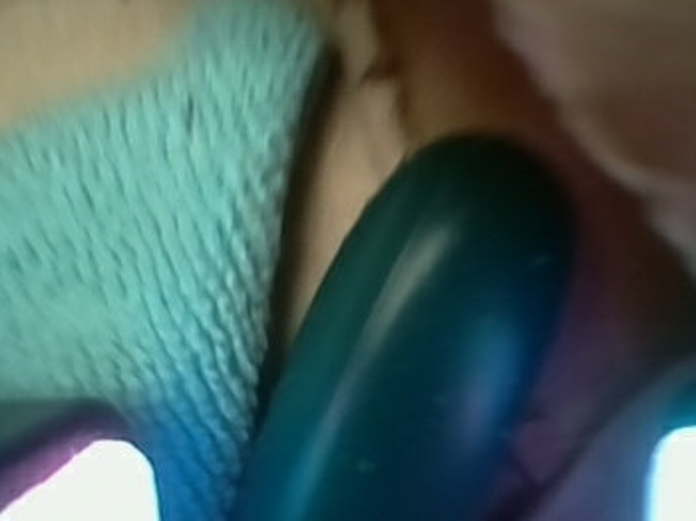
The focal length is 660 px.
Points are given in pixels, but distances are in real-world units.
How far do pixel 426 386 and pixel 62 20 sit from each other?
0.071 m

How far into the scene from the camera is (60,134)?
88 mm

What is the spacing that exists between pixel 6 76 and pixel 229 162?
0.036 m

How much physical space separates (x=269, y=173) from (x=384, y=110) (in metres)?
0.018

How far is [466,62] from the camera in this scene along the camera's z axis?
0.285ft

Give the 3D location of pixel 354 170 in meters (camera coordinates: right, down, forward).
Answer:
(0.001, -0.012, 0.088)

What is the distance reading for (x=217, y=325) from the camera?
0.083 m

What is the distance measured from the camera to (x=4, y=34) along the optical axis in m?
0.091

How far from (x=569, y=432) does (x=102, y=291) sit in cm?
6.1

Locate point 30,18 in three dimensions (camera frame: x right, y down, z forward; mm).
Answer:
(-45, -34, 91)

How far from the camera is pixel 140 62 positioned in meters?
0.089

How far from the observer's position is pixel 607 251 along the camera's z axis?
0.086 metres

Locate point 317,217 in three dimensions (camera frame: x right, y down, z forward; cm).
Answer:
(-0.4, -0.6, 8.7)

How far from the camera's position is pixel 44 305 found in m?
0.083

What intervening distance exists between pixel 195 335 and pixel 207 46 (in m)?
0.038

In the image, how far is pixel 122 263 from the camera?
83 mm

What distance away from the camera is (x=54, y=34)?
0.091 m

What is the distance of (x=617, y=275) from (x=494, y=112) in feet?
0.089
